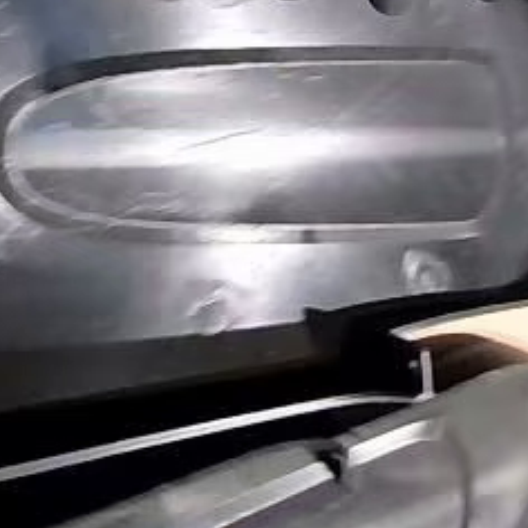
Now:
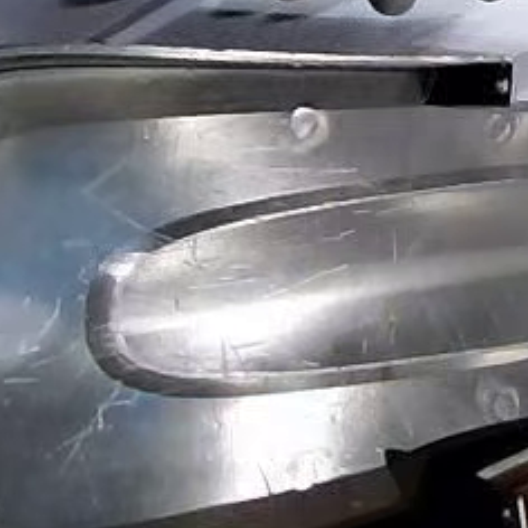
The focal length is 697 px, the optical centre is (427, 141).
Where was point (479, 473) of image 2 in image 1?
[396, 332]
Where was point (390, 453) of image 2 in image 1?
[309, 310]
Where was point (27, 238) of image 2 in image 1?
out of view
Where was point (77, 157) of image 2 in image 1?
out of view
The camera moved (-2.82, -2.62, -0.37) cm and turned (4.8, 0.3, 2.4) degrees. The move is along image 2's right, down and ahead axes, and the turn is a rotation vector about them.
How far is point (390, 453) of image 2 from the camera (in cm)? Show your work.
Match in image 1: (309, 310)
Lens distortion: small
Corrected for the turn = (309, 310) rotated by (-4.8, -0.3, -2.4) degrees = (311, 378)
Disparity in x = 311 - 390 = -79 px
Pixels from centre = 311 - 427 = -116 px
Depth = (focal length · move right - pixels from centre · move ahead) / disparity = (697 · (-2.82) - (-116) · (-0.37)) / (-79) = (-1965.54 - 42.92) / (-79) = -2008.46 / (-79) = 25.4 cm
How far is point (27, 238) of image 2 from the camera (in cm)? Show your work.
Match in image 1: out of view, so can't triangulate
Estimated depth ≈ 18.9 cm
